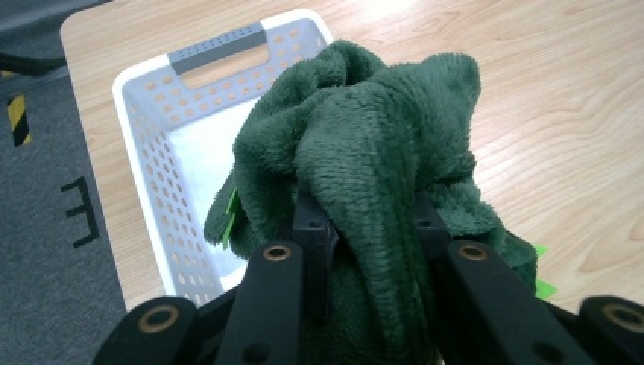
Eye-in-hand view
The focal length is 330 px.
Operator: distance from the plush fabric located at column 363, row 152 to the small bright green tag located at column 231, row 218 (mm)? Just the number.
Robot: 79
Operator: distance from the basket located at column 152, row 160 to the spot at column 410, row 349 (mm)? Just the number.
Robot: 240
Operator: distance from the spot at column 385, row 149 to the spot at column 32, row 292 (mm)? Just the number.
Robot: 1126
